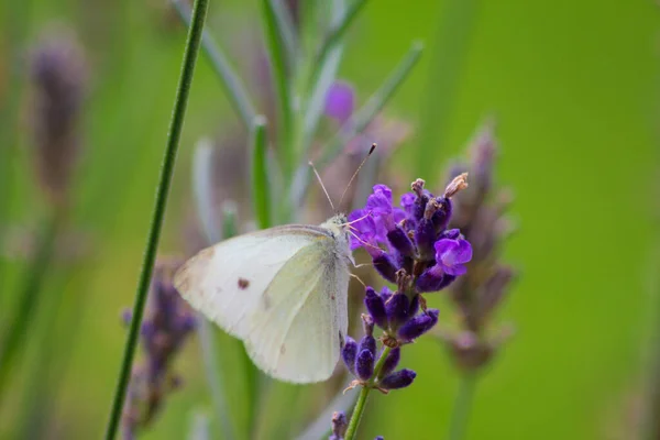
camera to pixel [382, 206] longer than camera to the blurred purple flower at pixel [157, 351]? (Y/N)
N
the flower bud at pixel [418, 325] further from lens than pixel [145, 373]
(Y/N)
N
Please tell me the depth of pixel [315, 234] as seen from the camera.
approximately 21.9 centimeters
